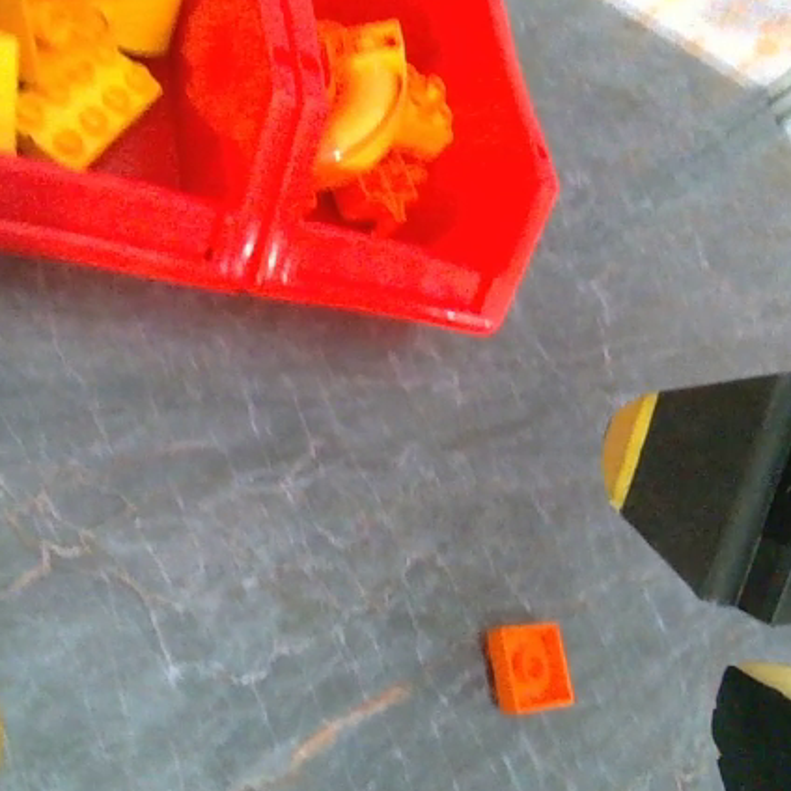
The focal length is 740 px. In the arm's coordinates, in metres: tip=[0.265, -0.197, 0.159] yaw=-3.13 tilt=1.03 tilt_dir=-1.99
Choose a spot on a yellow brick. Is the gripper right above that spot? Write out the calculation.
Yellow brick: pixel (71, 118)
Where the gripper would land: (64, 744)
Error right in the picture ~ -0.035 m
Error up in the picture ~ 0.208 m
Picture right, in the arm's axes = (cos(yaw), sin(yaw)) = (cos(-3.13), sin(-3.13)) = (-1.000, -0.012)
Picture up, in the arm's axes = (-sin(yaw), cos(yaw)) = (0.012, -1.000)
Move = error right * picture right + error up * picture up = -0.035 * (-1.000, -0.012) + 0.208 * (0.012, -1.000) = (0.037, -0.208) m
Goal = tip + move = (0.265, -0.197) + (0.037, -0.208) = (0.302, -0.405) m
Length of the move = sqrt(0.037**2 + (-0.208)**2) = 0.211 m
Lined up (within 0.02 m)? 0.211 >= 0.02, so no
